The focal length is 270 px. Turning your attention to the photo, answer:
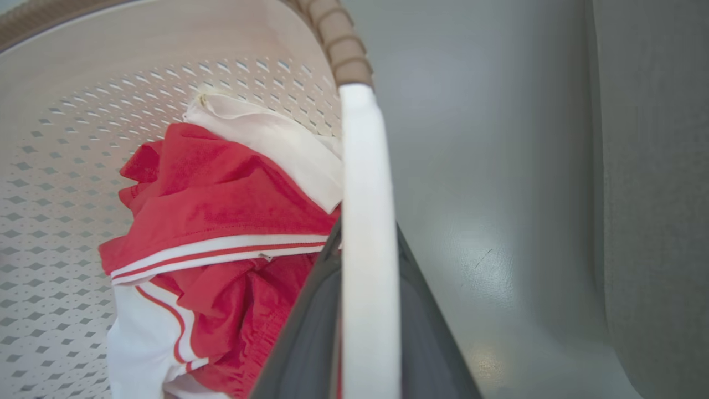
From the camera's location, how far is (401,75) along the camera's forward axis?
266 millimetres

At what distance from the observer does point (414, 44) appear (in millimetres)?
264
